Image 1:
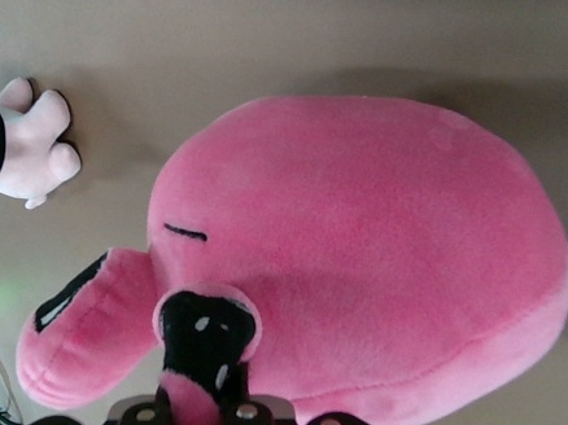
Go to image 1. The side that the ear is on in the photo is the left.
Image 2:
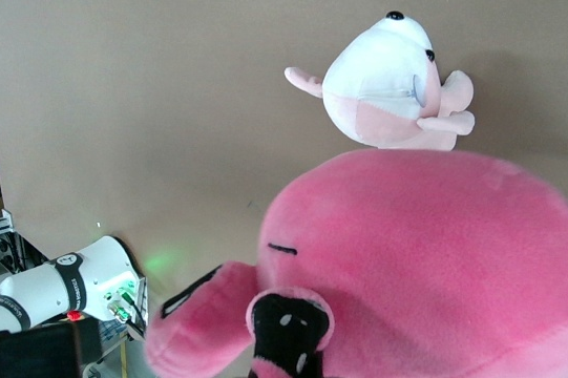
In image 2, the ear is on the left.
